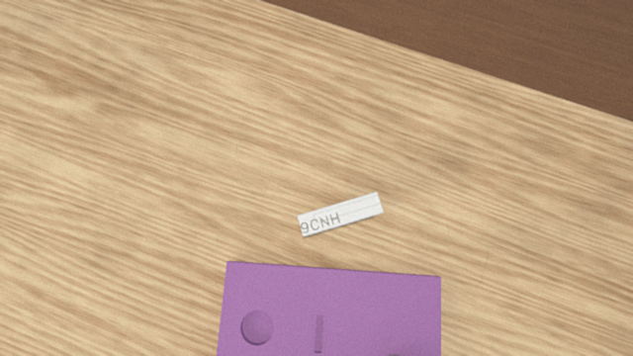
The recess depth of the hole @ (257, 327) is 0.007 meters.
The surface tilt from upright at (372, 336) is 90 degrees.
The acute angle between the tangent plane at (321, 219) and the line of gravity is 90 degrees.
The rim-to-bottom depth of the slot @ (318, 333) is 0.004 meters.
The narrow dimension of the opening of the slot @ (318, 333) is 0.007 meters.
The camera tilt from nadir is 10 degrees.
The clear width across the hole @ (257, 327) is 0.032 meters.
